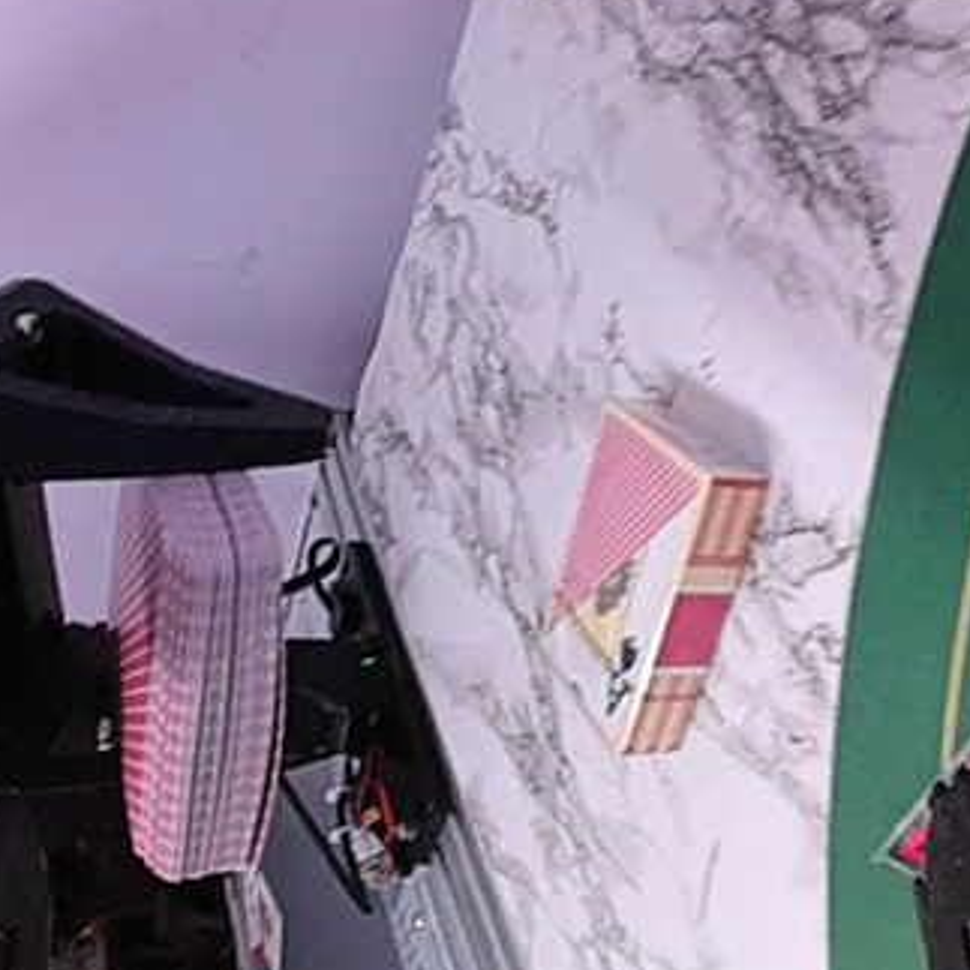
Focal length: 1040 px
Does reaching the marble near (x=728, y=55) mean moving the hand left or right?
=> Going by the photo, right.
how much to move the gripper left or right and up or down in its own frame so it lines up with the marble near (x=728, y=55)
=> It's 7.9 cm right and 3.0 cm up.
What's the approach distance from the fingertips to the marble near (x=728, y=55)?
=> Around 25.9 cm to go.
